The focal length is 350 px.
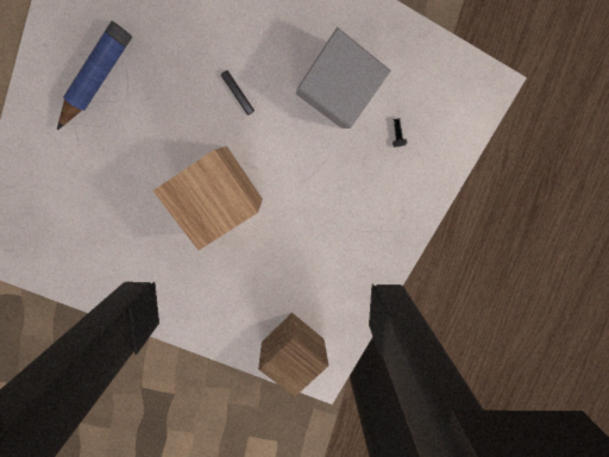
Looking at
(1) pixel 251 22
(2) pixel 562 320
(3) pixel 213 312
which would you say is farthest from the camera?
(2) pixel 562 320

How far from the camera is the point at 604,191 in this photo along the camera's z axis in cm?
137.0

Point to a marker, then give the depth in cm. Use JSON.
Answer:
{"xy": [94, 72], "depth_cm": 30.6}

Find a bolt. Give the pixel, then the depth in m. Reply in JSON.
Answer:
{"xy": [399, 135], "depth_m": 0.341}

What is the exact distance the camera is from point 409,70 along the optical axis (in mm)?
334

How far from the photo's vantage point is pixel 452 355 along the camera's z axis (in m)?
1.539

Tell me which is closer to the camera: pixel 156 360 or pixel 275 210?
pixel 275 210

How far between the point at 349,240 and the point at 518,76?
227 mm

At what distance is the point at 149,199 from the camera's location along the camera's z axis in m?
0.355

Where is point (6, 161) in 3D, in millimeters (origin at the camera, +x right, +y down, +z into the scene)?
(-285, -64, 339)

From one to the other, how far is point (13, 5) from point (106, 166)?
15.0 cm

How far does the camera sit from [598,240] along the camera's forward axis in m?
1.426

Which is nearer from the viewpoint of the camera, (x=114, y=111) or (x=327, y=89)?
(x=327, y=89)

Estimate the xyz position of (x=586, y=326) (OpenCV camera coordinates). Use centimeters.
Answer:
(122.3, 42.5, 153.2)

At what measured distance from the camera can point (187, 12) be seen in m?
0.313

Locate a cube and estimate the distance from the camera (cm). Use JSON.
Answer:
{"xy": [209, 196], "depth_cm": 29.5}

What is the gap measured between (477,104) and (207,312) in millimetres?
352

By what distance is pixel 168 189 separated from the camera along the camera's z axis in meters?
0.292

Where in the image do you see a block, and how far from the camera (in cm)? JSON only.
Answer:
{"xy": [293, 355], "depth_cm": 35.3}

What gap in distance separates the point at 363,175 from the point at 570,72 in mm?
1343

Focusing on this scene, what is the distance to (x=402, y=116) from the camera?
0.345 metres
